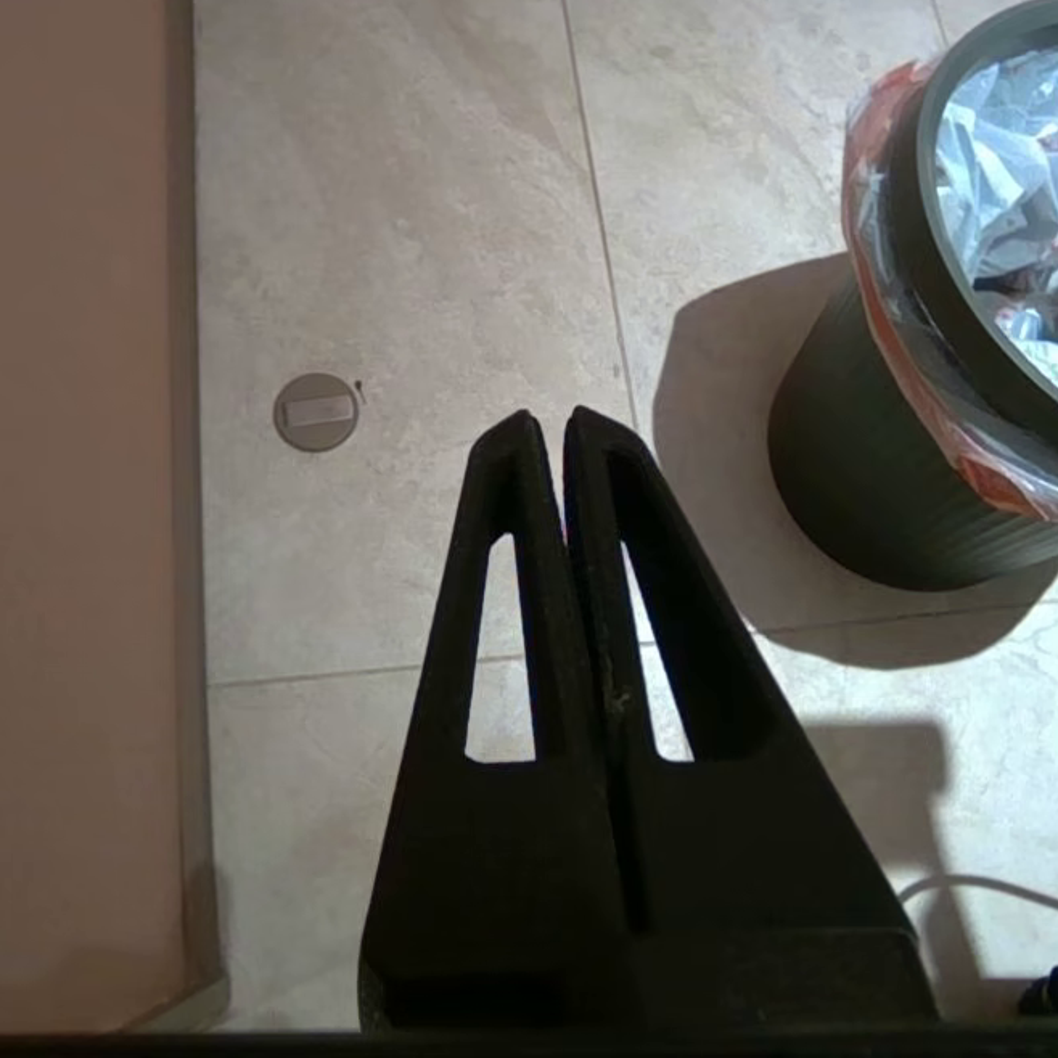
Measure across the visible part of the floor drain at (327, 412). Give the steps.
True span ~ 5.7 cm
Opposite edges: (275, 412), (357, 412)
Span in pixels = 357 - 275 = 82 px
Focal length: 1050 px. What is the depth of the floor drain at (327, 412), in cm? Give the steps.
Depth = focal length * true span / span in pixels = 1050 * 5.7 / 82 = 73.0 cm
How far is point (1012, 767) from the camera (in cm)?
65.3
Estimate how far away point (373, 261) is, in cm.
78.0
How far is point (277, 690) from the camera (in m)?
0.66
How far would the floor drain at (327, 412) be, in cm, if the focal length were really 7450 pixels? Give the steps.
Depth = focal length * true span / span in pixels = 7450 * 5.7 / 82 = 517.9 cm
